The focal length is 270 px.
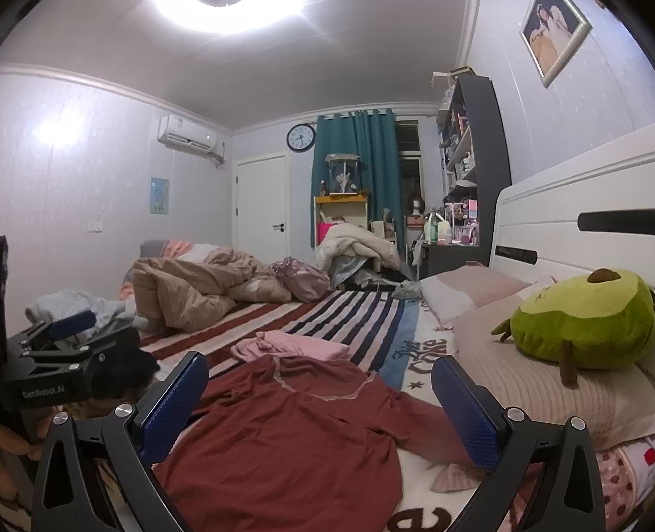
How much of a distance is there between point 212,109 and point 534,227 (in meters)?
3.56

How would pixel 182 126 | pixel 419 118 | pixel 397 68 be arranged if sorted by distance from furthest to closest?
pixel 419 118
pixel 182 126
pixel 397 68

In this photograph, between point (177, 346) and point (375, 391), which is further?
point (177, 346)

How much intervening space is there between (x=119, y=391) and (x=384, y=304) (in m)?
1.14

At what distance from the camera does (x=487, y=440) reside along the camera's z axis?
0.06 meters

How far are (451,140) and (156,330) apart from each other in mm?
2558

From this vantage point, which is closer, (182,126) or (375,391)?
(375,391)

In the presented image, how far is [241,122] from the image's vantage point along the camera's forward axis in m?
3.30

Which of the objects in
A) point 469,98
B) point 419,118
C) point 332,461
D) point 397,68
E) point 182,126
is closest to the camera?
point 332,461

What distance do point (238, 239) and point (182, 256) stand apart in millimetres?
2456

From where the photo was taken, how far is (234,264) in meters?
1.30

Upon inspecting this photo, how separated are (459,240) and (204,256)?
159.2 cm

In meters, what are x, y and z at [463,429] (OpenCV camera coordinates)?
(0.053, 0.062, 0.078)

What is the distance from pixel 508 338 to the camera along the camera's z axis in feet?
1.73

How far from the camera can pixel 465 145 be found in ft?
5.40

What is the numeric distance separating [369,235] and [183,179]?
2.30 m

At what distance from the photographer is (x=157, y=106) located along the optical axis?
2.16m

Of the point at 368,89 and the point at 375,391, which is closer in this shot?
the point at 375,391

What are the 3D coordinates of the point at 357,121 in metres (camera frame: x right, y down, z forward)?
(0.384, -1.822, 2.970)

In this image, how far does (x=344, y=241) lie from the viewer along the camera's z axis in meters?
2.01

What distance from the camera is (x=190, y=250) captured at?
1328 mm

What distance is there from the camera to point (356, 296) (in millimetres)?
1435

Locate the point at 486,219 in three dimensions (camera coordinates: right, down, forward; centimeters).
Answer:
(97.7, -29.8, 140.7)
